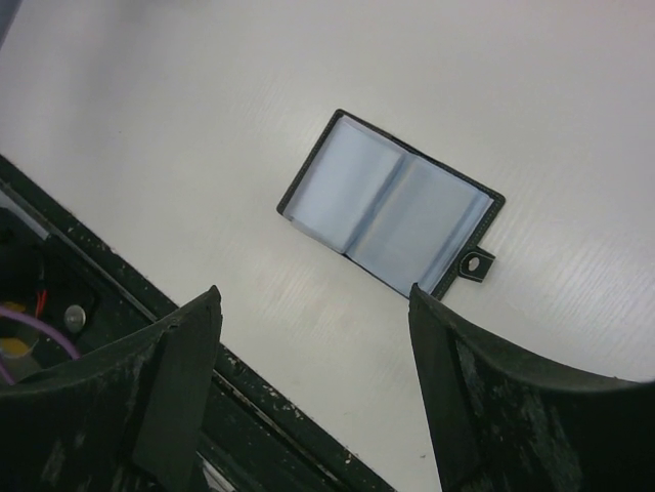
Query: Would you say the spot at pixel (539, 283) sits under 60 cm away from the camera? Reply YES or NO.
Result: YES
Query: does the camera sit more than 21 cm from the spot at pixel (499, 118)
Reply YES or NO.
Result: YES
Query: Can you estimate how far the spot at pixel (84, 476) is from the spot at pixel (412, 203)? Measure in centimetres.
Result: 27.3 cm
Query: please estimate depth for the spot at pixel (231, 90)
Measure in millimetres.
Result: 384 mm
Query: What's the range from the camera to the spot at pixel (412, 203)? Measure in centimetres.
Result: 31.0 cm
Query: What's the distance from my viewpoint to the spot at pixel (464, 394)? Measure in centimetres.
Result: 9.1 cm
